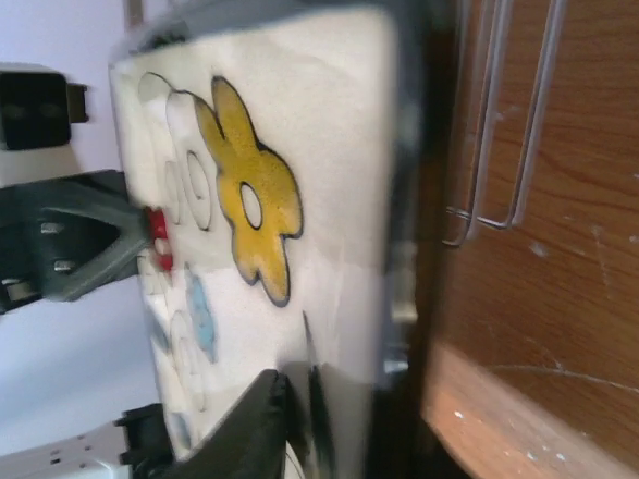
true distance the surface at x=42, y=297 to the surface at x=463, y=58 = 10 inches
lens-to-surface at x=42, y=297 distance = 10 inches
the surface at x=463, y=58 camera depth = 8 inches
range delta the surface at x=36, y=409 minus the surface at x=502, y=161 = 22 inches
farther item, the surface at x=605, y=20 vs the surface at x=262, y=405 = the surface at x=605, y=20
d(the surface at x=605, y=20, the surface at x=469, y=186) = 3 inches
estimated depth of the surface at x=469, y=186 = 8 inches
